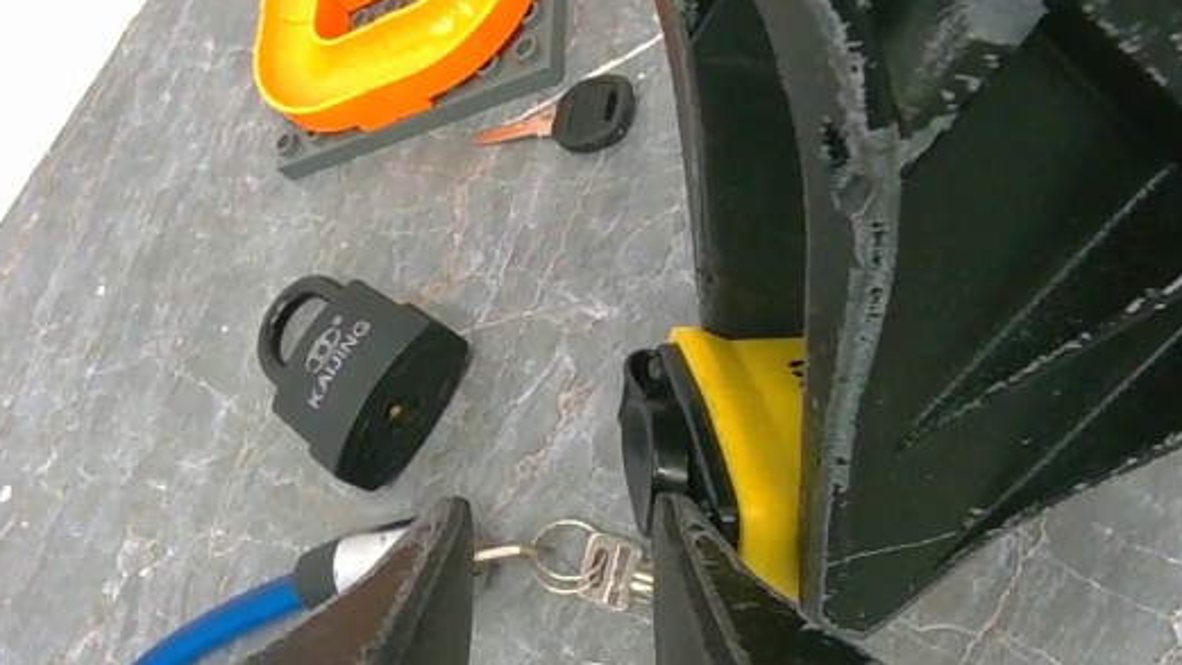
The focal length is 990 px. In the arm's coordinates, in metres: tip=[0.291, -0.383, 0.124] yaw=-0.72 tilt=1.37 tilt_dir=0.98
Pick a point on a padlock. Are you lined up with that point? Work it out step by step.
Padlock: at (747, 445)
Where the gripper would land if it went straight down: (799, 644)
Offset right in the image: about 0.030 m, ignoring height (the point only appears left of the landing spot because of the viewpoint)
Offset up in the image: about 0.007 m
Image right, in the arm's axes = (cos(yaw), sin(yaw)) = (cos(-0.72), sin(-0.72)) = (0.752, -0.659)
Image up, in the arm's axes = (-sin(yaw), cos(yaw)) = (0.659, 0.752)
Move = offset right * image right + offset up * image up = 0.030 * (0.752, -0.659) + 0.007 * (0.659, 0.752) = (0.027, -0.015) m
Target = tip + move = (0.291, -0.383) + (0.027, -0.015) = (0.318, -0.398) m
Distance to move = sqrt(0.027^2 + (-0.015)^2) = 0.031 m
Lined up (within 0.02 m)? 0.031 >= 0.02, so no
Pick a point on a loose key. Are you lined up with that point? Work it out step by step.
Loose key: at (570, 119)
Where the gripper would land if it went straight down: (799, 644)
Offset right in the image: about -0.054 m
Offset up in the image: about 0.174 m
Image right, in the arm's axes = (cos(yaw), sin(yaw)) = (cos(-0.72), sin(-0.72)) = (0.752, -0.659)
Image up, in the arm's axes = (-sin(yaw), cos(yaw)) = (0.659, 0.752)
Move = offset right * image right + offset up * image up = -0.054 * (0.752, -0.659) + 0.174 * (0.659, 0.752) = (0.074, 0.166) m
Target = tip + move = (0.291, -0.383) + (0.074, 0.166) = (0.365, -0.217) m
Distance to move = sqrt(0.074^2 + 0.166^2) = 0.182 m
Lined up (within 0.02 m)? 0.182 >= 0.02, so no
